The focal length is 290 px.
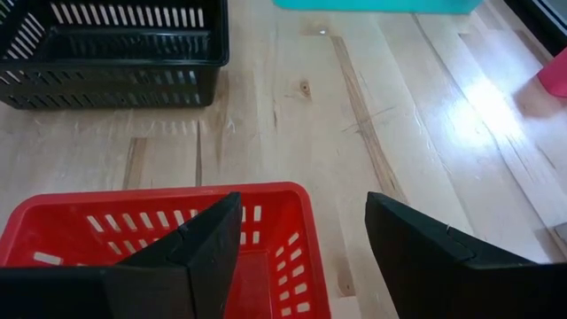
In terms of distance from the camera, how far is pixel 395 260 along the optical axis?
0.087 metres

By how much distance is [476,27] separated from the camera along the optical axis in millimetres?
316

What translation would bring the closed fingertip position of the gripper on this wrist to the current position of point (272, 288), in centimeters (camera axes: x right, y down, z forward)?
(-1.5, 5.1, 4.5)

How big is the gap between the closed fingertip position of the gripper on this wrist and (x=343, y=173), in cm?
9.6

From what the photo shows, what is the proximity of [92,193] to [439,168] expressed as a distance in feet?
0.706

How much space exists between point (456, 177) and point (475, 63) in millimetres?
146

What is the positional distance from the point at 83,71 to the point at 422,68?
0.268 meters

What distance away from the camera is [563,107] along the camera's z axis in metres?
0.261

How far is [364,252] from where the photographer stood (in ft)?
0.567

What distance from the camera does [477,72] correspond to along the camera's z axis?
274 millimetres

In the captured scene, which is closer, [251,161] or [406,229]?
[406,229]

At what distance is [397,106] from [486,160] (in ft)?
0.258

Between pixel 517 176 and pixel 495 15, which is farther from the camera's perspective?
pixel 495 15

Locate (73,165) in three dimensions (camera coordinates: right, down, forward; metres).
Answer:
(-0.130, 0.004, 0.179)

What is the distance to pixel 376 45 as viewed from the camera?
0.912 ft

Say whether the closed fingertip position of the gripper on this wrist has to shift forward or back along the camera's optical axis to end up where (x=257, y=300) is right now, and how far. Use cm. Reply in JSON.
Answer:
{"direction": "forward", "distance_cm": 4.2}

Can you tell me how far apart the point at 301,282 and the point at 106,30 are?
0.826 ft

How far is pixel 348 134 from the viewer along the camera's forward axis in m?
0.217

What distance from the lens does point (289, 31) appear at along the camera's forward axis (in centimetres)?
27.2

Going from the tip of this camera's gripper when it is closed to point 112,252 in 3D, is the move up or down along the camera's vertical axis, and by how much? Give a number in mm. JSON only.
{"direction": "down", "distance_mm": 28}

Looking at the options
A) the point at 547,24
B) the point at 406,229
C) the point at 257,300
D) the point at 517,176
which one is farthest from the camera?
the point at 547,24

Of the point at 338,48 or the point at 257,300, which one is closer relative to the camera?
the point at 257,300

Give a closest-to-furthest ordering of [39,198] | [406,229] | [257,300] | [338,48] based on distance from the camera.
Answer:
[406,229] < [39,198] < [257,300] < [338,48]

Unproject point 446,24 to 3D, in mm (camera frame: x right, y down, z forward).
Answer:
(182, -146, 312)

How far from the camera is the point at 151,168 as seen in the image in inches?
7.25

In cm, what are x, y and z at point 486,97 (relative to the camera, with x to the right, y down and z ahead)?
(18.6, -5.5, 25.8)

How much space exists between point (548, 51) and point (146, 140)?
408mm
